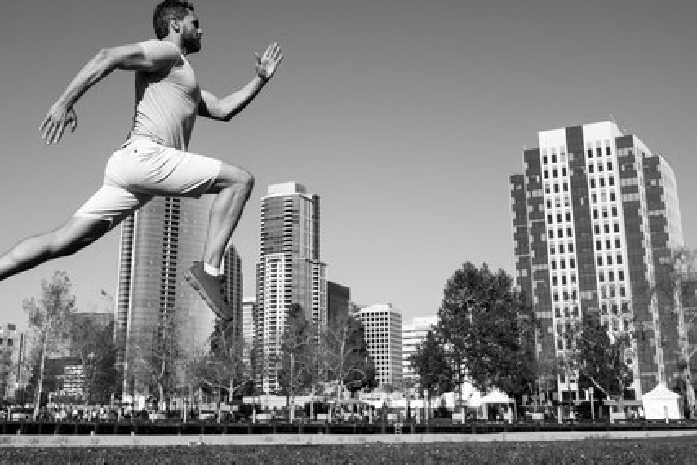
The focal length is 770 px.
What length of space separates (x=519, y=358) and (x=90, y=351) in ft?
123

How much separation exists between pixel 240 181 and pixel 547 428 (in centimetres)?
3673

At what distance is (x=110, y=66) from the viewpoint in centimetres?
585

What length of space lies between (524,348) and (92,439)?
51326 mm

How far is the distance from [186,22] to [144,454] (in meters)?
4.28

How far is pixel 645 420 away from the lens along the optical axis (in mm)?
53578

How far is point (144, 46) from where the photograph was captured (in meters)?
6.12

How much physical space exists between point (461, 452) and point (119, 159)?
4419 millimetres

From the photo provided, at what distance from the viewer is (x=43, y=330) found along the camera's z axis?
60.8 meters

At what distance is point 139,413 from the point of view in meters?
72.1

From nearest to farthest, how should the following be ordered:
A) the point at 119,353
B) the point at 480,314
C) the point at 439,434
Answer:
1. the point at 439,434
2. the point at 480,314
3. the point at 119,353

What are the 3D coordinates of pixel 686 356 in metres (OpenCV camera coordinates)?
(26.24, 9.61, 59.80)

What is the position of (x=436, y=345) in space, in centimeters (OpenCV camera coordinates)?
(770, 979, 6765)

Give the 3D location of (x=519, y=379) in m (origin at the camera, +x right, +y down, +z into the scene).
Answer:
(14.51, 12.40, 65.62)

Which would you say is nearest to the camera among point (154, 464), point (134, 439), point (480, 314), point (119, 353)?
point (154, 464)

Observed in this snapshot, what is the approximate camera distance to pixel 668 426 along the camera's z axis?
143ft

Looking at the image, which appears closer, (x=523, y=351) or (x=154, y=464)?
(x=154, y=464)

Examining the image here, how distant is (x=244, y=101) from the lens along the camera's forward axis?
7.26 metres

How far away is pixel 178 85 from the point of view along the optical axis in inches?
255

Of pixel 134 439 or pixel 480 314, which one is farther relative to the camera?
pixel 480 314

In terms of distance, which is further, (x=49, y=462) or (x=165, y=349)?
(x=165, y=349)

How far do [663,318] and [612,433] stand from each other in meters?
29.5

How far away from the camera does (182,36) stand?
6.74 metres
